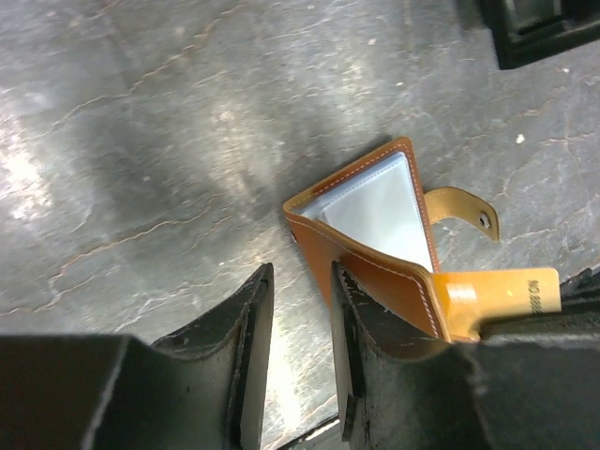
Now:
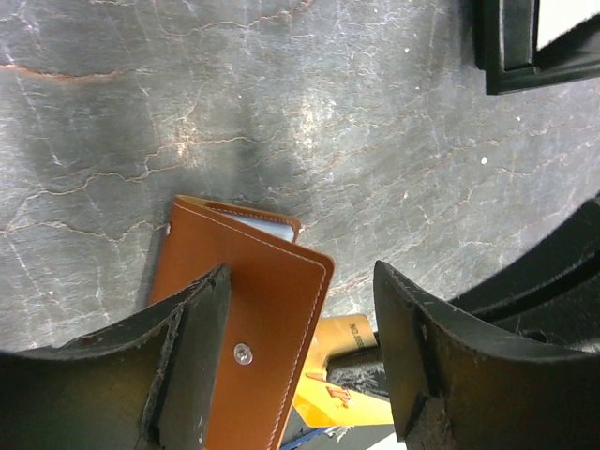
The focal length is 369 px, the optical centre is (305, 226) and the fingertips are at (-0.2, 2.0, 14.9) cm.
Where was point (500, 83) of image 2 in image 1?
[514, 54]
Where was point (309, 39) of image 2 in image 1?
[223, 77]
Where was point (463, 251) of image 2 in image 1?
[508, 250]
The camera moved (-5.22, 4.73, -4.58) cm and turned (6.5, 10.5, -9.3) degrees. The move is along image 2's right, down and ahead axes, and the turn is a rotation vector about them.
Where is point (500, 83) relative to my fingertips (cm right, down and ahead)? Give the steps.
In image 1: (514, 54)
Lens distortion: small
Without the rotation = (514, 54) rotated by (-6.5, -10.5, 9.3) degrees = (445, 140)
Disparity in y = 140 - 83 = 57 px
Pixels from centre = 140 - 226 = -86 px
Depth = (focal length * move down - pixels from centre * move ahead) / disparity = (369 * 4.73 - (-86) * (-4.58)) / 57 = (1745.37 - 393.88) / 57 = 1351.49 / 57 = 23.7 cm
Right of the camera ~ 12.7 cm
Down from the camera ~ -9.2 cm
Offset = (right, down, depth) - fingertips = (12.7, -9.2, 23.7) - (-0.2, 2.0, 14.9) = (12.9, -11.2, 8.8) cm
If I closed now, would that point be between the fingertips? no
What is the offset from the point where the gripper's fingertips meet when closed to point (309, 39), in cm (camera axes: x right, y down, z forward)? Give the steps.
In image 1: (223, 77)
Lens distortion: small
Without the rotation = (223, 77) rotated by (-6.5, -10.5, 9.3) degrees = (176, 101)
Disparity in x = 176 - 309 = -133 px
Pixels from centre = 176 - 305 = -129 px
Depth = (focal length * move right - pixels from centre * move ahead) / disparity = (369 * (-5.22) - (-129) * (-4.58)) / (-133) = (-1926.18 - 590.82) / (-133) = -2517 / (-133) = 18.9 cm
Right of the camera = (x - centre x) * depth / focal length = (309 - 305) * 18.9 / 369 = 0.2 cm
Down from the camera = (y - centre y) * depth / focal length = (39 - 226) * 18.9 / 369 = -9.6 cm
Offset = (right, down, depth) - fingertips = (0.2, -9.6, 18.9) - (-0.2, 2.0, 14.9) = (0.4, -11.6, 4.0) cm
If I closed now, would that point be between the fingertips? no
